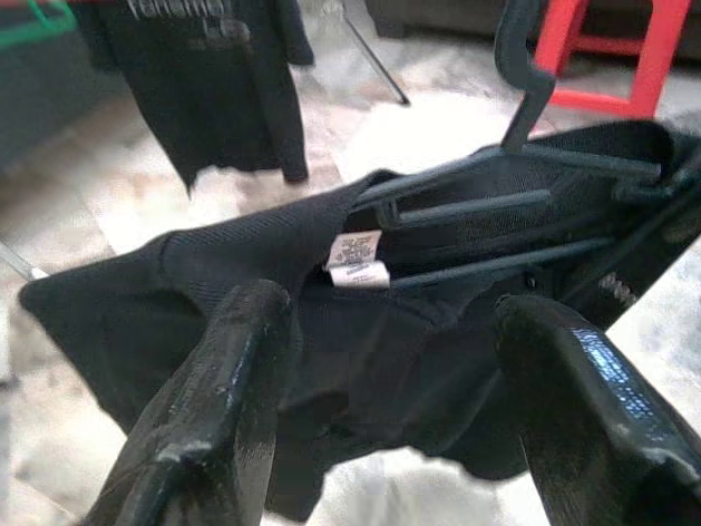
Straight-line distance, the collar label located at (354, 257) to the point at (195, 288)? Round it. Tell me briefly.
Roughly 6 cm in a straight line.
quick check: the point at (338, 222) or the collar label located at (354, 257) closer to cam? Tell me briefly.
The point at (338, 222), it seems.
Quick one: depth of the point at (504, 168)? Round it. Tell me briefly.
I'd say 18 cm.
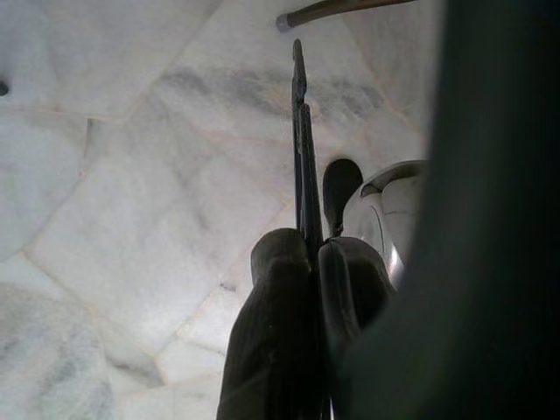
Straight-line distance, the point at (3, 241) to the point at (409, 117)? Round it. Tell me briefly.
Roughly 77 cm in a straight line.
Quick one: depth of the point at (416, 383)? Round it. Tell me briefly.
I'd say 6 cm.
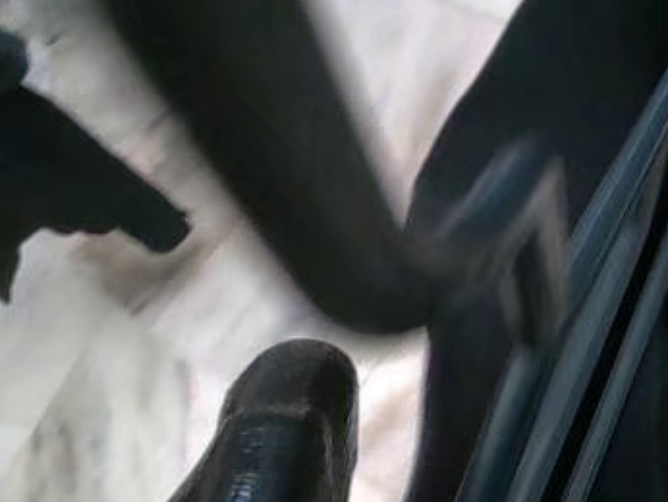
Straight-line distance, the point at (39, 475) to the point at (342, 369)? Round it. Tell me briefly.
Roughly 118 cm in a straight line.
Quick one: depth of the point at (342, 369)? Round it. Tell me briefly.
I'd say 8 cm.
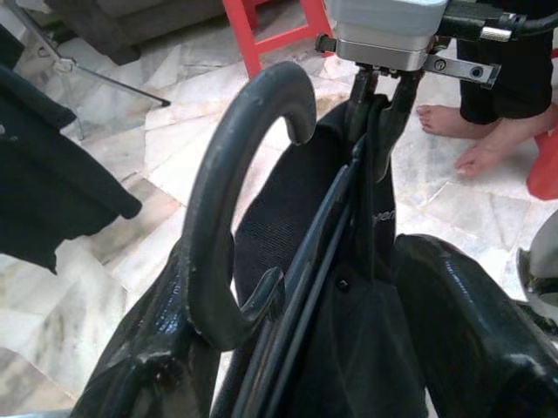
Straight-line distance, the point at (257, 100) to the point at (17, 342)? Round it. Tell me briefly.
Roughly 133 cm in a straight line.
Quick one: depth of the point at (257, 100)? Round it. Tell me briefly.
I'd say 6 cm.
